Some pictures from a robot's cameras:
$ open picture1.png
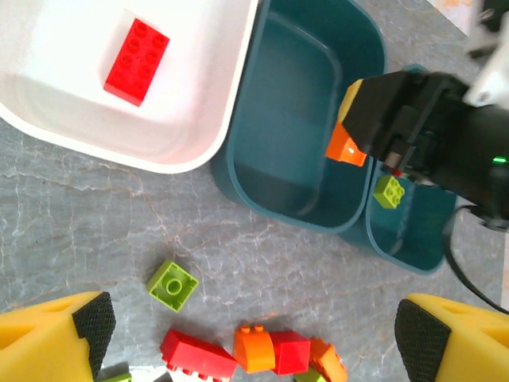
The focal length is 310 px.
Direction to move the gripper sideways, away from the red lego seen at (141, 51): right.
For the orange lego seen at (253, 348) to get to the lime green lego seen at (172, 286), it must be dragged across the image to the left.
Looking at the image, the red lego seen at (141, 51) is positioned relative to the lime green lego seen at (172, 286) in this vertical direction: up.
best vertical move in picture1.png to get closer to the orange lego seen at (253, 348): down
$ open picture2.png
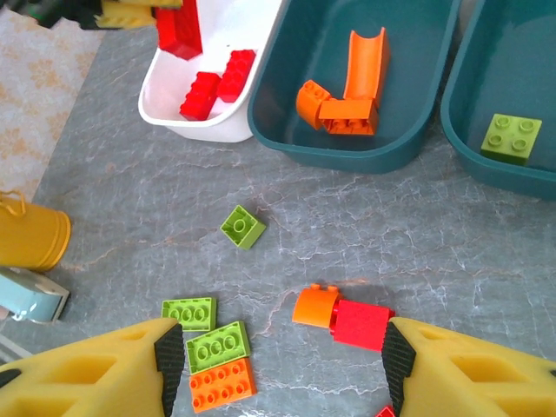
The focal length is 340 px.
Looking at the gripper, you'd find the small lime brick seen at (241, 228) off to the left in this shot.
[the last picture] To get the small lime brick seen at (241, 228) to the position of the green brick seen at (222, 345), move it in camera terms 1.5 cm to the left, 10.9 cm down and 2.7 cm back.
